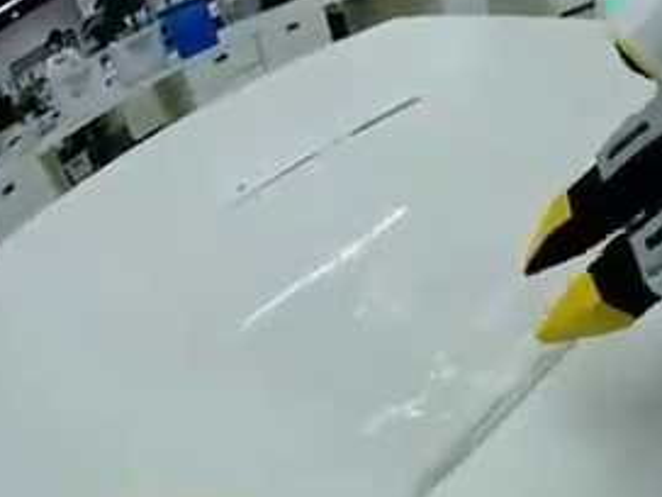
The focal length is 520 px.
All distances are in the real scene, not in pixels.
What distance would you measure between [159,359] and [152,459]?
0.332 feet

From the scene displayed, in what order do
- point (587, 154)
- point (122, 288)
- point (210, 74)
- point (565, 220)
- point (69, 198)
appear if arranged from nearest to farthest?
point (565, 220), point (587, 154), point (122, 288), point (69, 198), point (210, 74)

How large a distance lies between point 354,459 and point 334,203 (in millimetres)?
289

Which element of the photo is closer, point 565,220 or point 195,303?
point 565,220

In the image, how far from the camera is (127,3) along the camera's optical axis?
548.3 cm

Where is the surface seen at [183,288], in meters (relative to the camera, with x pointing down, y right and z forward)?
(0.035, -0.143, 0.478)

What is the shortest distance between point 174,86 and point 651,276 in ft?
9.067

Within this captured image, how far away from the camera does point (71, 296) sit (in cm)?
58.0

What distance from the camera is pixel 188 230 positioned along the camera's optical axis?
0.586 m

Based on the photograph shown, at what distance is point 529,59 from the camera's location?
2.304ft

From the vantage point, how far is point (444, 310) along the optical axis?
0.326 meters

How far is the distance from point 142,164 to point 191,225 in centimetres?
42.6

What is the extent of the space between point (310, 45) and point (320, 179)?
2.300 m

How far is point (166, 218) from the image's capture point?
64.7cm

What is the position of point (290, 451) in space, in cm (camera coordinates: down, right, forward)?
(11.3, -2.8, 27.9)

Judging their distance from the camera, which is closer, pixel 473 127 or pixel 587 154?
pixel 587 154

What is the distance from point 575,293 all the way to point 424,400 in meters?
0.106

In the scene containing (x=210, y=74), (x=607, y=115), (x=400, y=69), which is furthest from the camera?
(x=210, y=74)

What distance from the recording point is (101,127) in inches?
178.72

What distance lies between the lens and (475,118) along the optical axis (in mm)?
570

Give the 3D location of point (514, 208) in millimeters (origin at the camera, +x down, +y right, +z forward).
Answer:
(-33, 144, 390)

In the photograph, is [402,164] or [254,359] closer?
[254,359]

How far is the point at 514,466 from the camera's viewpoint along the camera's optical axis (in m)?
0.218
